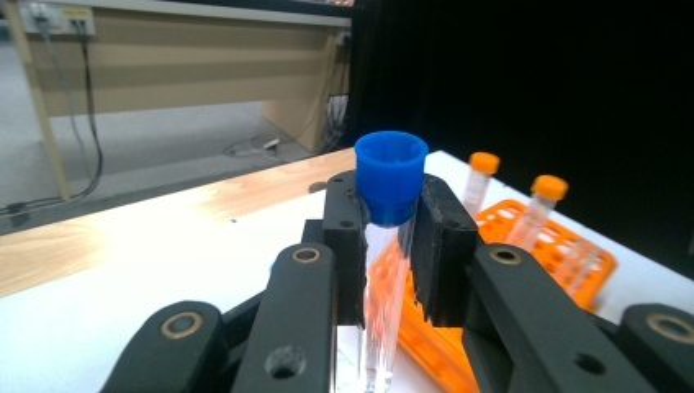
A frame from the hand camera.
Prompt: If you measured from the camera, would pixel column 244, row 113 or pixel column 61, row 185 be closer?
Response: pixel column 61, row 185

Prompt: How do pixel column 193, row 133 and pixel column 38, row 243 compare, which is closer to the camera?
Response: pixel column 38, row 243

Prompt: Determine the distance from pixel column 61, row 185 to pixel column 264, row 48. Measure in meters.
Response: 0.96 metres

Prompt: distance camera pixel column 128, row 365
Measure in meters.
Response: 0.05 metres

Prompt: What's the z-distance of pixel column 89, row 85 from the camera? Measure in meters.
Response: 1.18 metres

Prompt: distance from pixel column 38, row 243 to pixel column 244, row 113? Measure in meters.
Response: 2.08 metres

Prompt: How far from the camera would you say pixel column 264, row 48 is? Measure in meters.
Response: 1.54 metres

